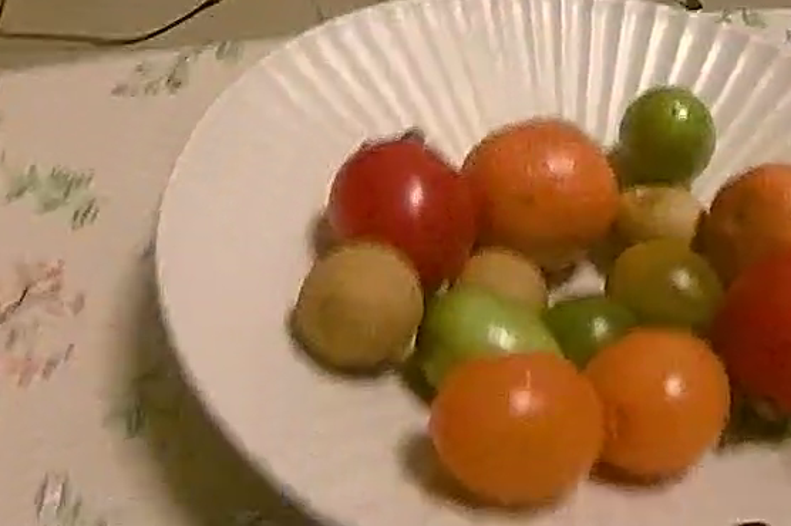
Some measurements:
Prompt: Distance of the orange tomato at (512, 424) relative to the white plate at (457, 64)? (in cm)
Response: 14.4 centimeters.

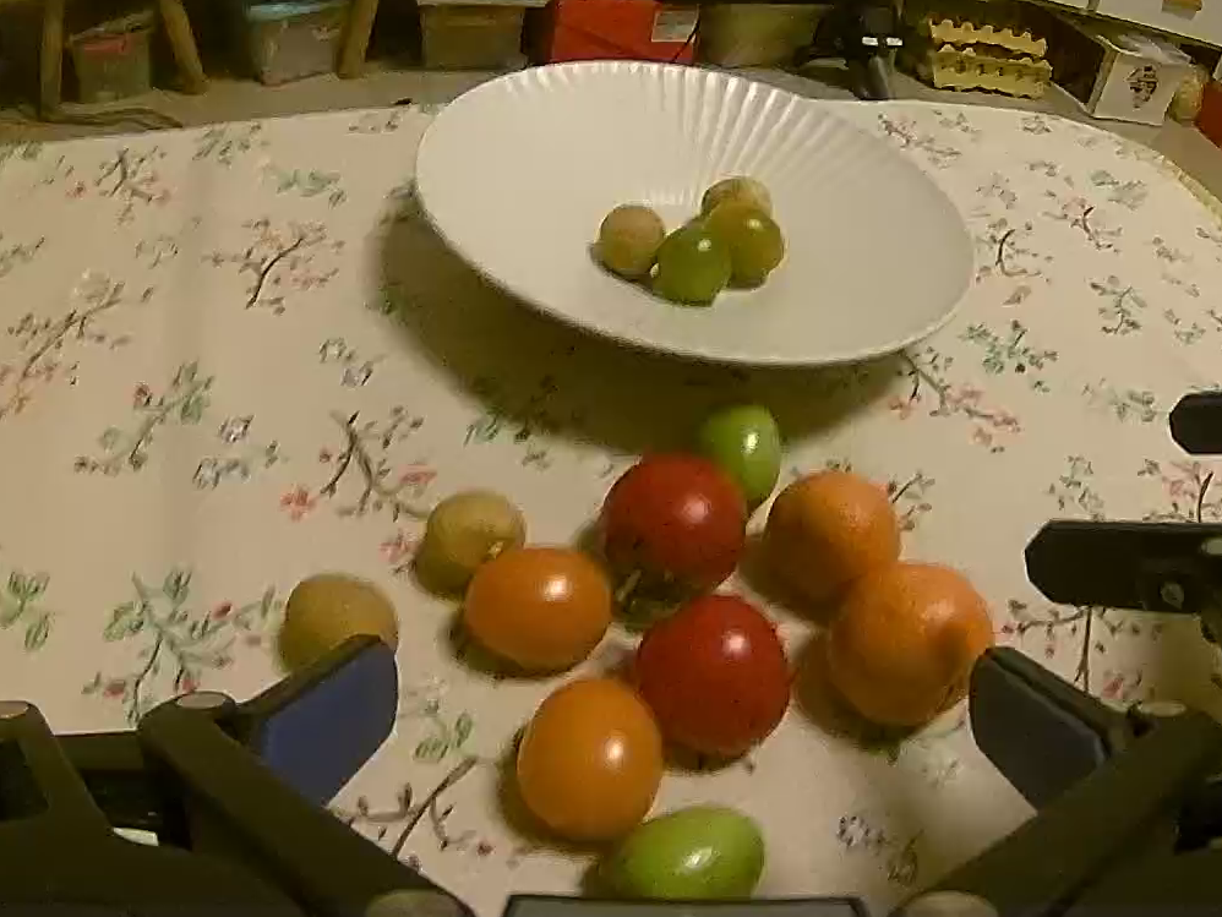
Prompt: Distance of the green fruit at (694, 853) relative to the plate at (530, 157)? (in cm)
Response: 27.1 centimeters.

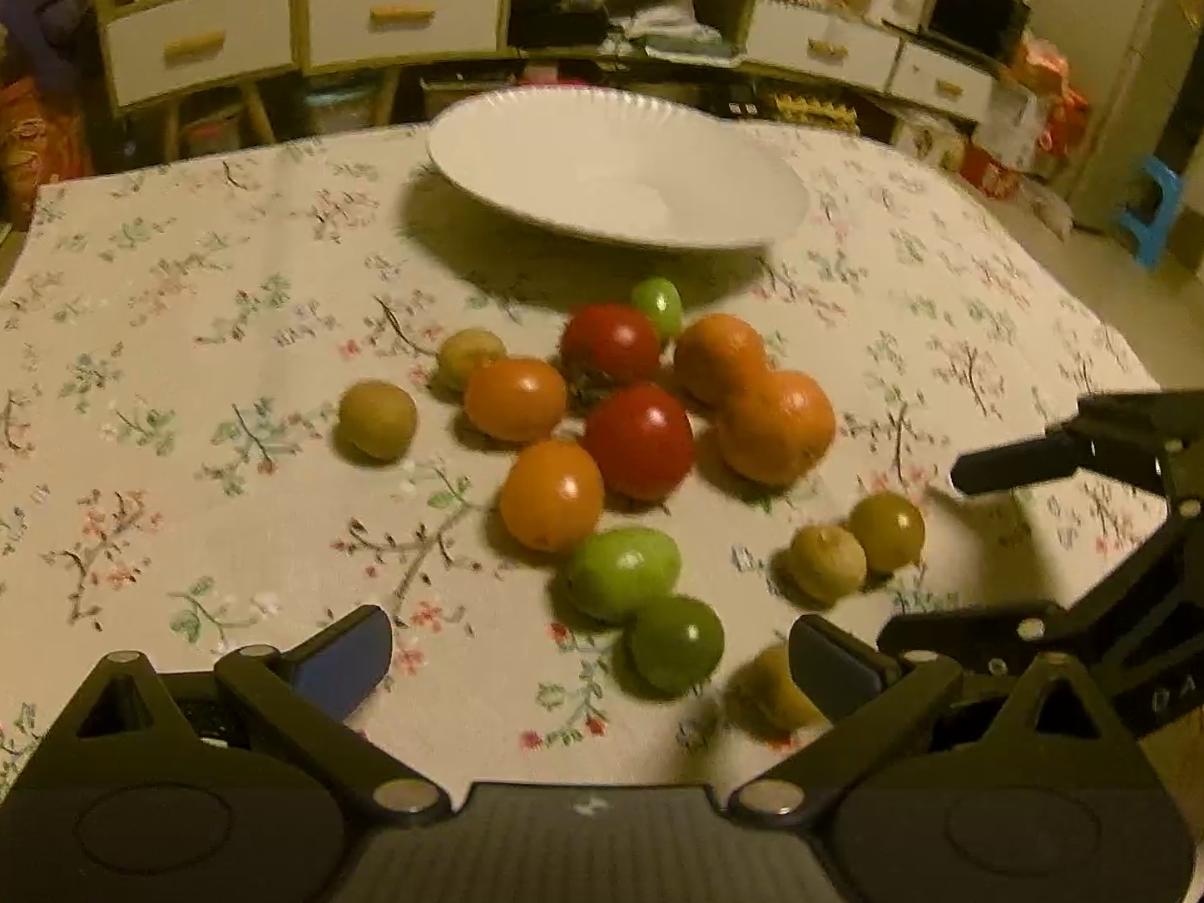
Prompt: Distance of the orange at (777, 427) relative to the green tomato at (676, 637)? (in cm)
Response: 8.3 centimeters.

